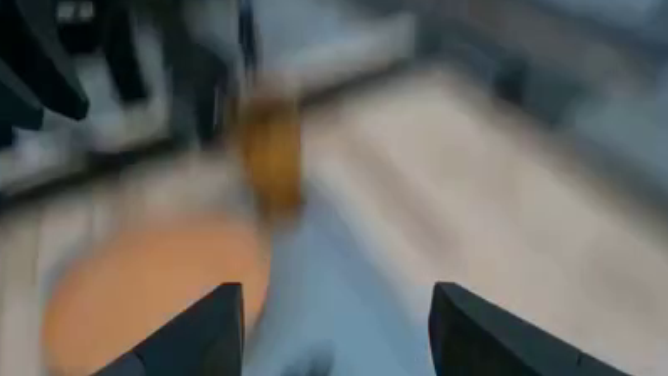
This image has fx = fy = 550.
Between point (313, 349) and point (240, 257), which is further from where the shot was taken?
Point (240, 257)
which is deeper point (356, 282) or point (561, 118)
Point (561, 118)
I need to know which is nearer the camera, point (447, 373) or point (83, 267).
Point (447, 373)
How far away from the viewer does point (378, 215) sit?
60.3 centimetres
How far is point (83, 267) from point (240, 257)?
19.2 centimetres
Distance of point (561, 118) relative to point (378, 215)?
27.2 centimetres
